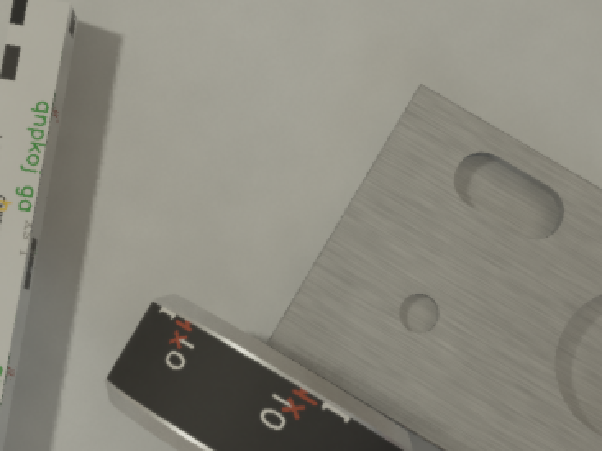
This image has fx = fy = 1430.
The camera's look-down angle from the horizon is 83°.
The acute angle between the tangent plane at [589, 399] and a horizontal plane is 0°.
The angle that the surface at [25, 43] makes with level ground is 0°.
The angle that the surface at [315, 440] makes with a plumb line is 69°.
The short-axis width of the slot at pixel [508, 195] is 2 cm.
